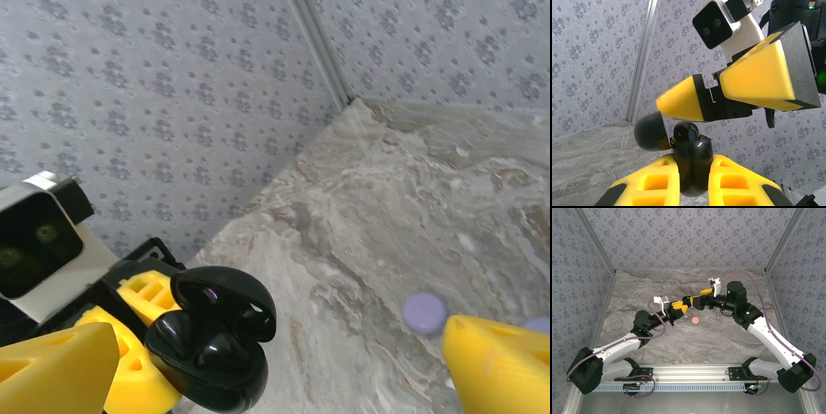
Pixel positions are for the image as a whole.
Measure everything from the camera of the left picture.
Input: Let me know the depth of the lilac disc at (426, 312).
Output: approximately 38.8 centimeters
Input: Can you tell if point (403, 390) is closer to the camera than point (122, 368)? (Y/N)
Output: N
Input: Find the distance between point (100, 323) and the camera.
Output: approximately 8.8 centimeters
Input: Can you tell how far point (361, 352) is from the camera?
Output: approximately 41.2 centimeters
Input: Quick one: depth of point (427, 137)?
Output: approximately 60.7 centimeters
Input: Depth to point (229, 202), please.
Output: approximately 80.1 centimeters
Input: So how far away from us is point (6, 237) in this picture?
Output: approximately 14.9 centimeters
